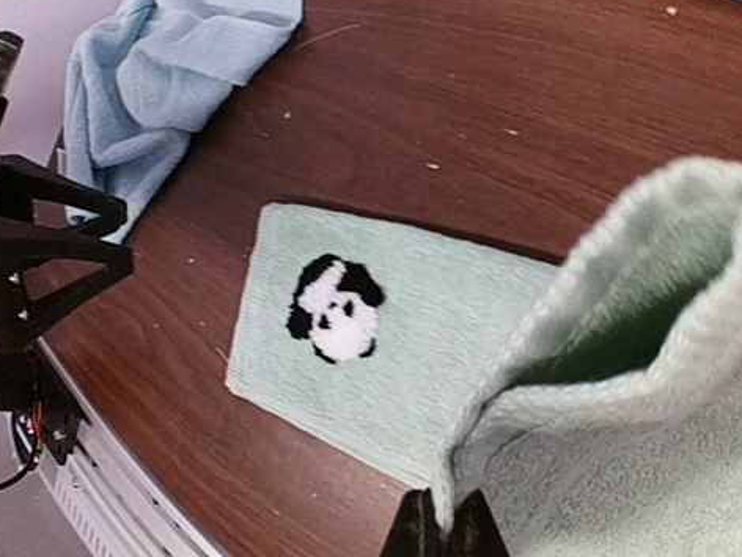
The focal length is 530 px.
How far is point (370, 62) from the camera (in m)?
0.331
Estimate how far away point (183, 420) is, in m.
0.331
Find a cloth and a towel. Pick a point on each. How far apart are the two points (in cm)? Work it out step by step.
Cloth: pixel (451, 299), depth ≈ 26.5 cm
Towel: pixel (197, 25), depth ≈ 36.3 cm
Offset across the image ≈ 27.1 cm
Depth offset = 36.3 − 26.5 = 9.8 cm
Distance = √(offset across the image² + depth offset²) = √(27.1² + 9.8²) = 28.8 cm
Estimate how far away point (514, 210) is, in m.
0.269
